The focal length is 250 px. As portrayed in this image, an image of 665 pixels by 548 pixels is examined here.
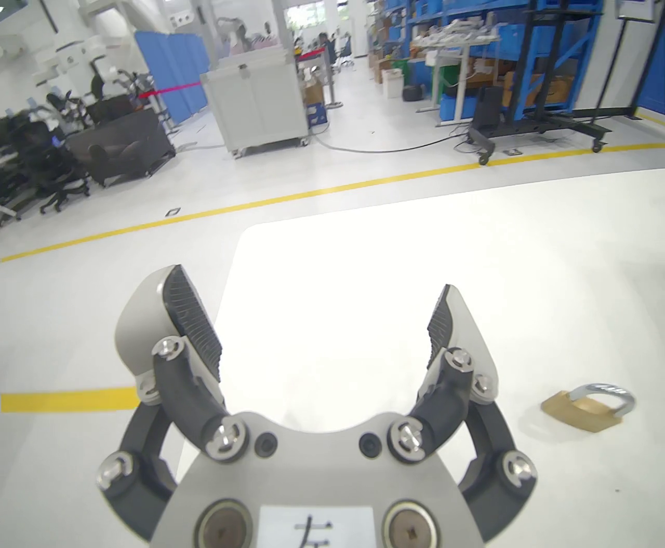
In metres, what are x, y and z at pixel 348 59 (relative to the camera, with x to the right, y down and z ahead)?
(0.695, -5.839, 6.476)

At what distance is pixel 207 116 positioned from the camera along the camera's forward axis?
221.42 inches

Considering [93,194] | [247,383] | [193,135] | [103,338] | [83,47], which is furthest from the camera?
[193,135]

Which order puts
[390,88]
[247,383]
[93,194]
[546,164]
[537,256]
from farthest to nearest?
1. [390,88]
2. [93,194]
3. [546,164]
4. [537,256]
5. [247,383]

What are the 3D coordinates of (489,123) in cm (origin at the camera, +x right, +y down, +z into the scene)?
(137.3, -125.1, 196.3)

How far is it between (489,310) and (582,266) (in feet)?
0.48

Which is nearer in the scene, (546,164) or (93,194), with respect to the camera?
(546,164)

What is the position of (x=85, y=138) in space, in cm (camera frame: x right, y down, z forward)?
(-290.6, -167.1, 281.6)

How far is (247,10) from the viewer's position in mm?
2322

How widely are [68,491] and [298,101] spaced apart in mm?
3390

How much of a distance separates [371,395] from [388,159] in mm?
2425

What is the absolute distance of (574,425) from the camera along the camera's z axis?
0.607 feet

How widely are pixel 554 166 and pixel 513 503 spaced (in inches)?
98.65

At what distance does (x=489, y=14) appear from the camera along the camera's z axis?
2.45 meters

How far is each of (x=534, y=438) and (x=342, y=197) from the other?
188.7 cm

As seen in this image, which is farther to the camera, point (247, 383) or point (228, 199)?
point (228, 199)

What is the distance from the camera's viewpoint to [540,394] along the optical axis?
0.21 m

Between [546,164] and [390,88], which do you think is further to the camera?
[390,88]

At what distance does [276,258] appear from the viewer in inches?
15.33

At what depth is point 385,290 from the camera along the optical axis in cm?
31.6

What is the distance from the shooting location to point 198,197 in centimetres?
240.4

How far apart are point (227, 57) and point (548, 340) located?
3.33 metres

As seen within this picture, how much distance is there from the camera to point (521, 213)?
37.6 cm
